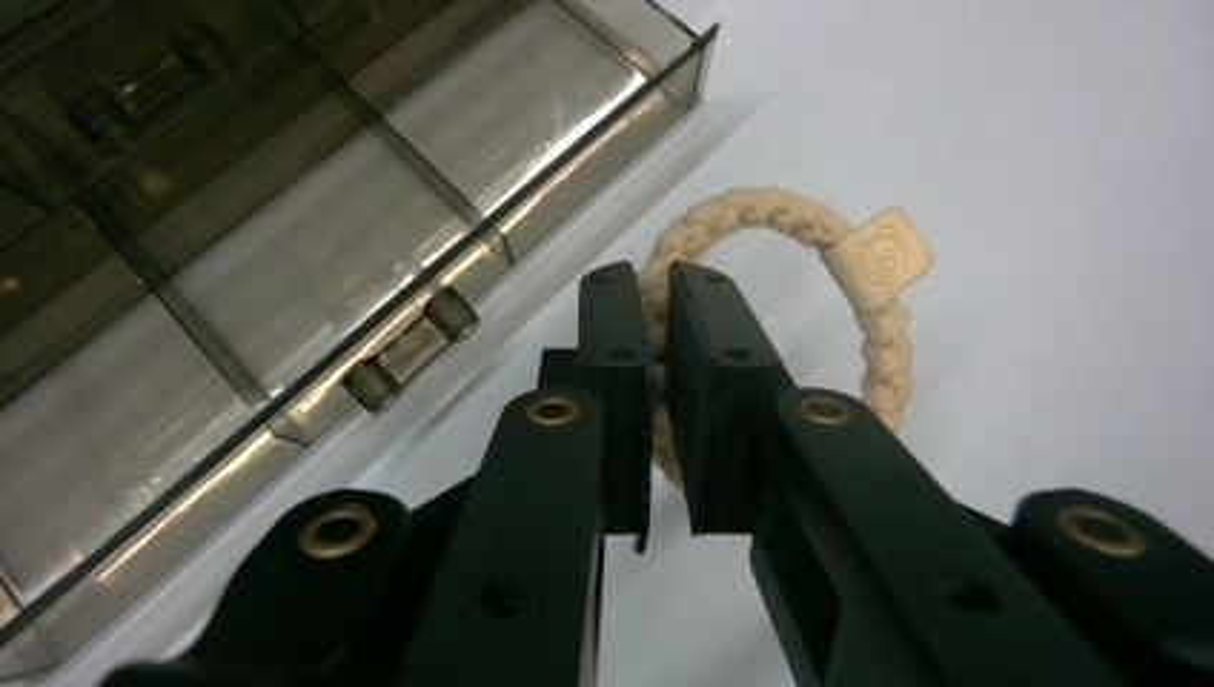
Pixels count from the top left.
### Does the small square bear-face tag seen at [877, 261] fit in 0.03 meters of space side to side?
yes

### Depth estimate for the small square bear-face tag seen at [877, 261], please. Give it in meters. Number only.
0.105

